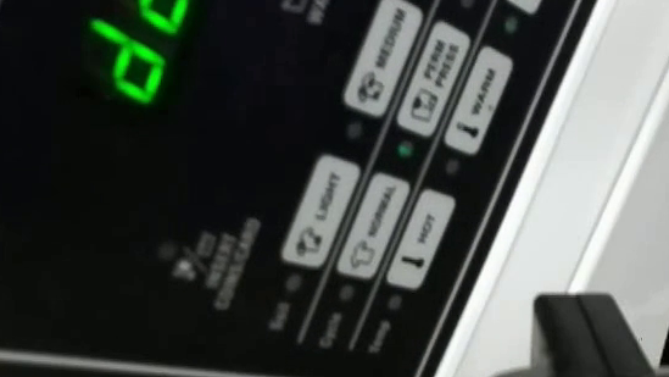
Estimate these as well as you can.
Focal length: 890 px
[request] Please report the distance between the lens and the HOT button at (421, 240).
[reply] About 20.8 centimeters
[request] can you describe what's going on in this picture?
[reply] it's a tilted, slightly blurry close-up of a black control panel that looks like it's from a washing machine. there are rows of pale labelled buttons and some glowing green characters, with a white surface along the right side. a dark gripper-like part pokes in at the bottom right corner.
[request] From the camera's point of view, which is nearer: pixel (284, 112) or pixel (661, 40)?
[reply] Pixel (284, 112)
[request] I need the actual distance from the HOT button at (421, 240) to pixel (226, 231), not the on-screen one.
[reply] About 5.2 centimeters
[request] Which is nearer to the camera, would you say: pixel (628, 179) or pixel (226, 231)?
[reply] Pixel (226, 231)
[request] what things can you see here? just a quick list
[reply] control panel, buttons, green display, small indicator lights, white surface, dark gripper part
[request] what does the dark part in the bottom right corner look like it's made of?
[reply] black plastic or rubber, by the look of it
